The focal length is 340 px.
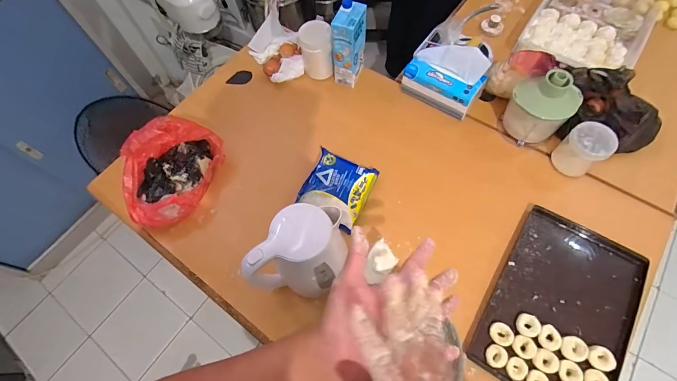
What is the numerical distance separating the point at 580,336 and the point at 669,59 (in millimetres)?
844

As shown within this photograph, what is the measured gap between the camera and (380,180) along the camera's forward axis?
1002 mm

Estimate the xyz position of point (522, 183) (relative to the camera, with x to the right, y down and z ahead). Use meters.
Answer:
(0.462, -0.016, 0.851)

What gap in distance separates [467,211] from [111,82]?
4.763 feet

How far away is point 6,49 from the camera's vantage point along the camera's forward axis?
1067mm

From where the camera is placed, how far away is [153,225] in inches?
30.07

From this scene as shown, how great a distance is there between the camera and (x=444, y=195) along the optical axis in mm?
956

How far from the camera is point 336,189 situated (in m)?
0.754

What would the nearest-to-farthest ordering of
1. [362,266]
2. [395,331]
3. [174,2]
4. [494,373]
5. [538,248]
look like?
[395,331] < [362,266] < [494,373] < [538,248] < [174,2]

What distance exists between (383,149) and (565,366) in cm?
64.5

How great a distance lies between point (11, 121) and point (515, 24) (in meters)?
1.790

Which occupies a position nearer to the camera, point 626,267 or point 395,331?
point 395,331

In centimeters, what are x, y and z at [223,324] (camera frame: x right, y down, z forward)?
(-48.9, 57.0, 143.8)

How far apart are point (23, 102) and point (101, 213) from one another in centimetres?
50.8

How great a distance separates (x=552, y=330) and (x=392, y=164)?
0.551m

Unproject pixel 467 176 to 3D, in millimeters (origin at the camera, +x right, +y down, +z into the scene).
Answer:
(354, -39, 930)

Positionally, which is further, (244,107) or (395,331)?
(244,107)

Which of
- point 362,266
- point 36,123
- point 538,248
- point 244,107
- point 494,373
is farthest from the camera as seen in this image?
point 36,123

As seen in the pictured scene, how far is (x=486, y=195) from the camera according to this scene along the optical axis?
35.50 inches

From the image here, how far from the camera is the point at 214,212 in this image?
2.632 ft

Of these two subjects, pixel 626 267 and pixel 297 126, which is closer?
pixel 626 267

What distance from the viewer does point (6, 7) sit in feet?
3.221

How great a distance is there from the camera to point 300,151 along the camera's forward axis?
0.958 m
